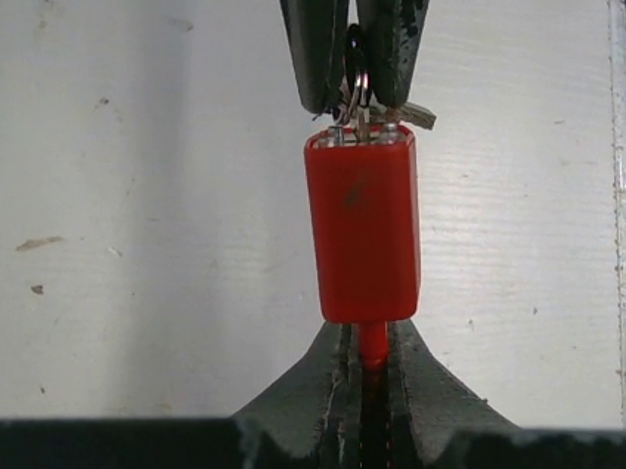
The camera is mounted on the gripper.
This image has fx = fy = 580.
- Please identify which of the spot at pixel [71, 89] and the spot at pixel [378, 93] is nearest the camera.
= spot at pixel [378, 93]
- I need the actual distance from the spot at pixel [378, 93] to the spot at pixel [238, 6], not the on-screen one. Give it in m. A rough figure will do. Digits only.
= 0.15
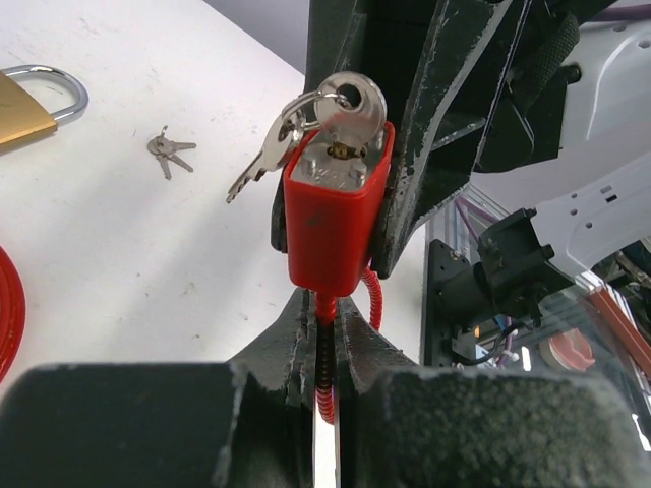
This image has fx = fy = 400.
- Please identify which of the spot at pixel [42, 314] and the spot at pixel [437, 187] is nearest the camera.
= spot at pixel [437, 187]
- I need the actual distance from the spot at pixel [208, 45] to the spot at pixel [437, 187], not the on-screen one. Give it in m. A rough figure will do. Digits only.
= 0.46
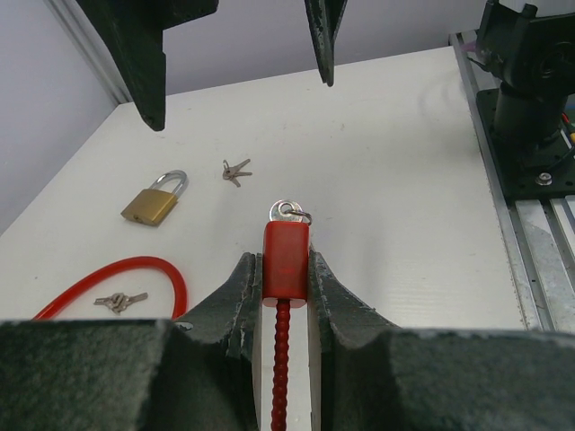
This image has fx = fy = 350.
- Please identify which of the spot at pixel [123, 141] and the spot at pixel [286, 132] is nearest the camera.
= spot at pixel [286, 132]
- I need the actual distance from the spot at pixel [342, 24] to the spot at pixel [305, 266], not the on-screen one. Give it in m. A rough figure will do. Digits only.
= 0.63
